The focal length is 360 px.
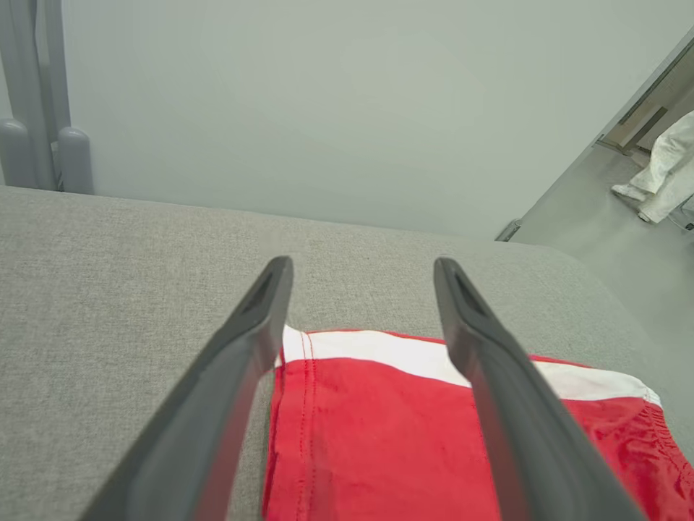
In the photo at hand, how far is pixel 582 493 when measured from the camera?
0.050m

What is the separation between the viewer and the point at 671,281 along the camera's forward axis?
70.49 inches

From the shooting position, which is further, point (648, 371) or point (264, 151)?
point (264, 151)

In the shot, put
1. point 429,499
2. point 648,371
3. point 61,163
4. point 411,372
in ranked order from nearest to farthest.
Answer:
1. point 429,499
2. point 411,372
3. point 648,371
4. point 61,163

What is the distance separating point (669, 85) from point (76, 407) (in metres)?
4.208

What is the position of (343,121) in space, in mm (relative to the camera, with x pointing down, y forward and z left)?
(-223, 557, 6)

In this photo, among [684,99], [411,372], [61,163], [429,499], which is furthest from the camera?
[684,99]

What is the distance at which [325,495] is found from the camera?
156mm

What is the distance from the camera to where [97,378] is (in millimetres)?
180

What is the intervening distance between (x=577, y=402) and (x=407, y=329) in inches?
5.22

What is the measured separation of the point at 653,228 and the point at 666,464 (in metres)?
2.735

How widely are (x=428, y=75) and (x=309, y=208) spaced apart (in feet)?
1.015

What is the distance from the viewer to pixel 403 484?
173 millimetres

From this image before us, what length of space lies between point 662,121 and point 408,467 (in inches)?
165.05

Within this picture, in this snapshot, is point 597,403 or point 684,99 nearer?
point 597,403

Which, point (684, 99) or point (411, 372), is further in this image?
point (684, 99)

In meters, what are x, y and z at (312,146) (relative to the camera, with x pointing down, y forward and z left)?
(-0.190, 0.580, 0.057)

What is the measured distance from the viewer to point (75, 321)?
19.6 centimetres

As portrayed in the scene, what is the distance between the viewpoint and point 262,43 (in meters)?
0.445

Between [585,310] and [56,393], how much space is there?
20.26 inches

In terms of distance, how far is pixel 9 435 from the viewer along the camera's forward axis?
0.151m

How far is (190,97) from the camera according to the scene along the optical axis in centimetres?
47.7

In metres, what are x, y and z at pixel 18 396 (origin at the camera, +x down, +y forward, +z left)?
(0.065, 0.162, 0.155)
